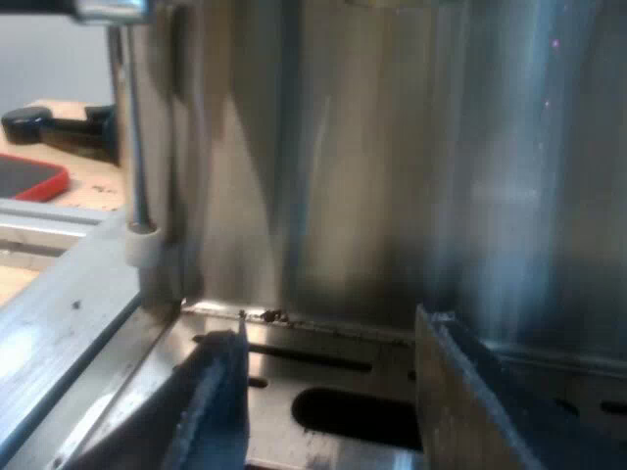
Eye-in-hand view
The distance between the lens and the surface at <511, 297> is 8.2 in.
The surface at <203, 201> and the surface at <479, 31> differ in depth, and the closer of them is the surface at <479, 31>.
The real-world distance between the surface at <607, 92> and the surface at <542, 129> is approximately 0.8 in.
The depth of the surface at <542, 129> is 7.2 in.
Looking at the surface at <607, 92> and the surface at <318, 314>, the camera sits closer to the surface at <607, 92>.
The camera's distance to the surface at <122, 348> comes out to 8.9 in.
